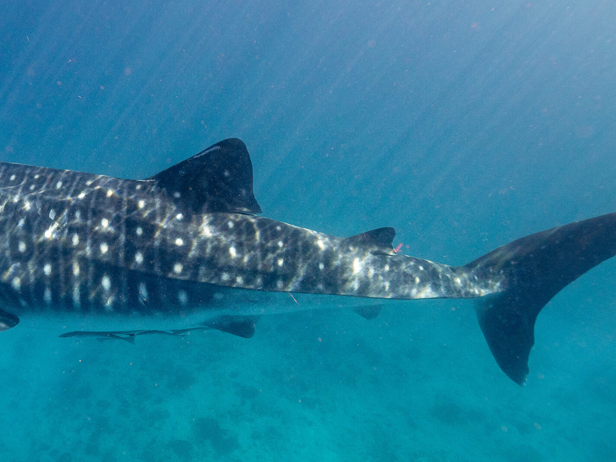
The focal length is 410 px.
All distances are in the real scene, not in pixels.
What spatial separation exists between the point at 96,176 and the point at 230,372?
1043 centimetres

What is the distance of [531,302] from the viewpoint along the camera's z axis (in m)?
5.38

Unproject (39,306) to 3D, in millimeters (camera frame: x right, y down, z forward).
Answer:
(-2933, 833, 3889)

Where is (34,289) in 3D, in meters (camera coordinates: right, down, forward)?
(-2.89, 0.62, 3.76)

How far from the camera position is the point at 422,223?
46.1 metres

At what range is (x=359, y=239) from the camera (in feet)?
16.0

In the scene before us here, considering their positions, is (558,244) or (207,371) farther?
(207,371)

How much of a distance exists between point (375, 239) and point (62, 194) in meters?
3.49

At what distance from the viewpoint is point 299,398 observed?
13.1 meters

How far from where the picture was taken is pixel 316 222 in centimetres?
3700

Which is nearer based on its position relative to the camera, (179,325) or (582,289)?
(179,325)

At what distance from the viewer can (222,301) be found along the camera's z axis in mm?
4266

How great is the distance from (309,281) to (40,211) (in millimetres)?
2955

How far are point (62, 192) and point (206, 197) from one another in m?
1.61

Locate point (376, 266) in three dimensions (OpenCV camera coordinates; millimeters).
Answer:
(674, 395, 4749)

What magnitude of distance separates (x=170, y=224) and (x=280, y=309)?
154 cm

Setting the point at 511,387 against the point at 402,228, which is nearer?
the point at 511,387

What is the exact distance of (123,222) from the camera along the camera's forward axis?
390cm

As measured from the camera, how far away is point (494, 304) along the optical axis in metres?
5.49

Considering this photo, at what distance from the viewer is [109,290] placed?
388cm

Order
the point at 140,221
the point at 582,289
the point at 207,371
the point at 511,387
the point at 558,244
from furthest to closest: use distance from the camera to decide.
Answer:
the point at 582,289, the point at 511,387, the point at 207,371, the point at 558,244, the point at 140,221

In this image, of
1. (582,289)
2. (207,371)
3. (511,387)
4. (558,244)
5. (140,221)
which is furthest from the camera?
(582,289)

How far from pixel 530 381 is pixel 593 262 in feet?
52.8
